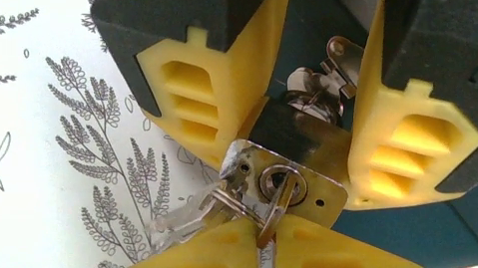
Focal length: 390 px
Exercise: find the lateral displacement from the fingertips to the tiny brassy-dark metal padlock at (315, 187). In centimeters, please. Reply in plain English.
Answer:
1.2 cm to the right, more or less.
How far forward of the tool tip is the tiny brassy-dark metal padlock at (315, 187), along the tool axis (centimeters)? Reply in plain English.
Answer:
Estimated 0.5 cm.
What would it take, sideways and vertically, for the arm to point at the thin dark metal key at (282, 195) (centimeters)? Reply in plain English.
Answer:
0.4 cm to the right and 1.1 cm up, roughly.
